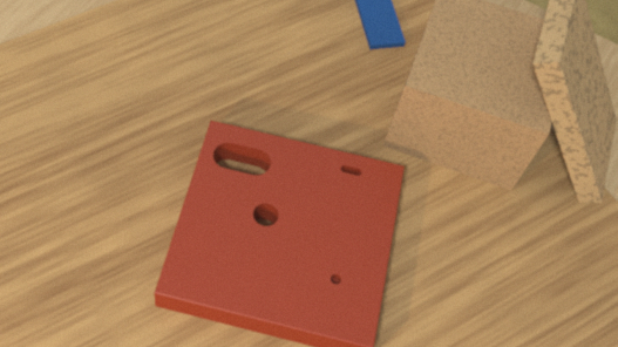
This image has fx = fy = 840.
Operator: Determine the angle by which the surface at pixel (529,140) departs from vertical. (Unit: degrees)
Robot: 0°
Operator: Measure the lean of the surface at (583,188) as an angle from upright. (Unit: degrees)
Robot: 0°
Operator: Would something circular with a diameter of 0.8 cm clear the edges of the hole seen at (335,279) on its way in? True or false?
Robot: false
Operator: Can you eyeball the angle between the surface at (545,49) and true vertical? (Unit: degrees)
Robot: 57°
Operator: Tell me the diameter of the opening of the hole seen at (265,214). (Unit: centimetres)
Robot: 1.3 cm
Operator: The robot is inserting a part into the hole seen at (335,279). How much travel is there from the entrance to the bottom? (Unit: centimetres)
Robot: 0.5 cm
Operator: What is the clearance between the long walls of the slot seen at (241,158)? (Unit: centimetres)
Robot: 1.6 cm
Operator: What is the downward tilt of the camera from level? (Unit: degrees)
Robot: 58°
